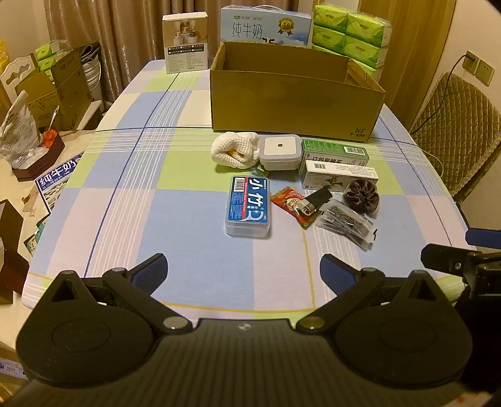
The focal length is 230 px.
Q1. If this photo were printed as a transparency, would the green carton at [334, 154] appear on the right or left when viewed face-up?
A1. right

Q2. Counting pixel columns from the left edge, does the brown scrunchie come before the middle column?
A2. no

